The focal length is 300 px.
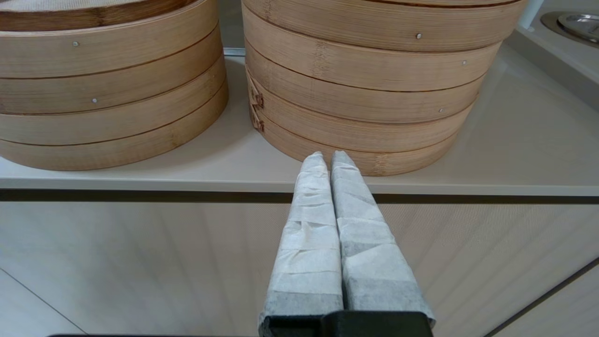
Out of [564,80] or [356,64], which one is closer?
[356,64]

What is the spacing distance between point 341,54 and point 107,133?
0.234 m

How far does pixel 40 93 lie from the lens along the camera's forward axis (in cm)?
24.8

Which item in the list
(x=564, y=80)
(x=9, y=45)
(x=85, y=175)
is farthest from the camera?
(x=564, y=80)

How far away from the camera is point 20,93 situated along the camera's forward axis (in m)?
0.248

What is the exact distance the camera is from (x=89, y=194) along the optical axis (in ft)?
1.055

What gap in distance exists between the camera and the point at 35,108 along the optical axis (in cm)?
25.7

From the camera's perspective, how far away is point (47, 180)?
30.2cm

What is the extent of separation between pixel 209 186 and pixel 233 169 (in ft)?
0.100

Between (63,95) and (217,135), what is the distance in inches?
5.86

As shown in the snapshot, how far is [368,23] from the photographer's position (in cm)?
21.9

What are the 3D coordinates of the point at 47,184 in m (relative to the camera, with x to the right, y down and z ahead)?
(-0.260, 0.014, 0.303)

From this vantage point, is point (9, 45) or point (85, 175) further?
point (85, 175)

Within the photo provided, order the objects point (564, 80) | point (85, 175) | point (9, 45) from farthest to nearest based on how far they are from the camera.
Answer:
point (564, 80)
point (85, 175)
point (9, 45)

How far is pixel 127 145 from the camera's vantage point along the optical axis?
0.308 meters

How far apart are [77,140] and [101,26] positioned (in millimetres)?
116

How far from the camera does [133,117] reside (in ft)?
0.960

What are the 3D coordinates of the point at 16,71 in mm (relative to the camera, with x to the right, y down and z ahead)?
(-224, -78, 234)

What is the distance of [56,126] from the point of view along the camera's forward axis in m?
0.273

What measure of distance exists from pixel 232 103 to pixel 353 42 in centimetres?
21.7

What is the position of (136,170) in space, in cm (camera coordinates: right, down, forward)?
(-17.5, 0.0, 31.8)

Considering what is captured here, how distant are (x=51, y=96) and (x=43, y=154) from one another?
7.6cm
